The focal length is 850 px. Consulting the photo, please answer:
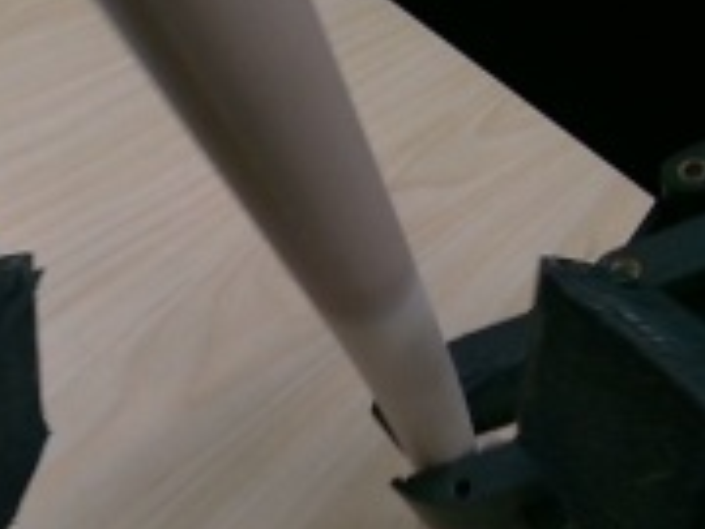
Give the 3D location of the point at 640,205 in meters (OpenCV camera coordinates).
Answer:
(0.147, -0.030, 0.471)

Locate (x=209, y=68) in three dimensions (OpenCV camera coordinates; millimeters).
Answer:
(-10, -14, 60)

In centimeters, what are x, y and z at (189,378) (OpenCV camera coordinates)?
(-5.3, 3.7, 27.2)

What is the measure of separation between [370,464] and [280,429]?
3.3cm

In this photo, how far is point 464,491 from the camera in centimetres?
14.3

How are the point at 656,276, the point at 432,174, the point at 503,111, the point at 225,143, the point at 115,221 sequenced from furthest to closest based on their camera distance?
the point at 503,111, the point at 432,174, the point at 115,221, the point at 656,276, the point at 225,143

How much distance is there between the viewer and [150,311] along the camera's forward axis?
28.2 centimetres

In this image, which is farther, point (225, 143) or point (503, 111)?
point (503, 111)

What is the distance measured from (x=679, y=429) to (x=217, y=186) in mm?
274

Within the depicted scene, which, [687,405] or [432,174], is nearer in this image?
[687,405]

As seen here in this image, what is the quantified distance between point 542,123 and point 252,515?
0.311 m

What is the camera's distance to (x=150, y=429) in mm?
252

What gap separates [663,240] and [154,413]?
15.9 cm

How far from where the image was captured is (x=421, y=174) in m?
0.406

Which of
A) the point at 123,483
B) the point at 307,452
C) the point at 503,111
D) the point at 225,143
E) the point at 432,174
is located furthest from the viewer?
the point at 503,111

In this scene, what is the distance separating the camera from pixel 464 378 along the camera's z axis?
0.157 m

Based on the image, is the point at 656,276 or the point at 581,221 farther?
the point at 581,221

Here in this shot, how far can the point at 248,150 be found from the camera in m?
0.068

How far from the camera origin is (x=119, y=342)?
26.8 cm

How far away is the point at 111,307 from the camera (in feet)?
0.905

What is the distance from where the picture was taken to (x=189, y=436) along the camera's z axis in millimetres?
257
